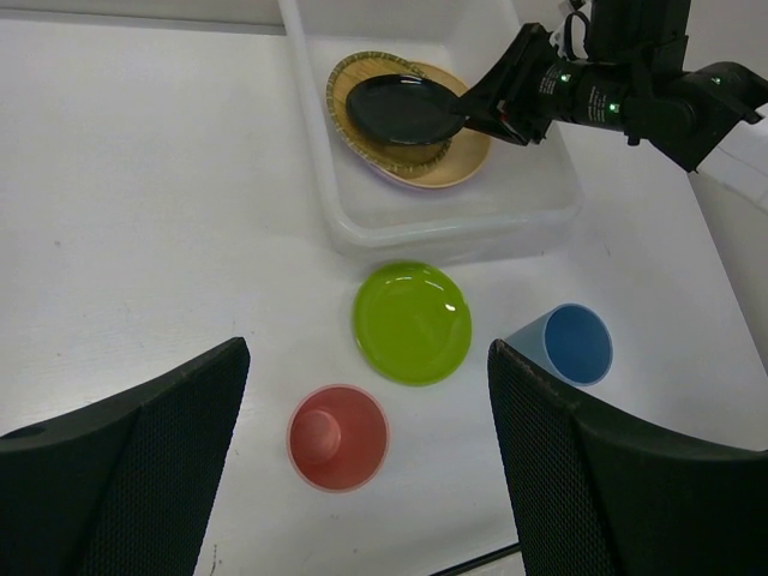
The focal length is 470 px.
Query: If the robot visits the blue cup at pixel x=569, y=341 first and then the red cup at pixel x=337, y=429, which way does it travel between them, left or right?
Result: Left.
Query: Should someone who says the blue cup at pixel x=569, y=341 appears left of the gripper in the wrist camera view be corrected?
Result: Yes.
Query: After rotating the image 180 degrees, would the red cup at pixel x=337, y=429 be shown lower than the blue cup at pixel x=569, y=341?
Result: No.
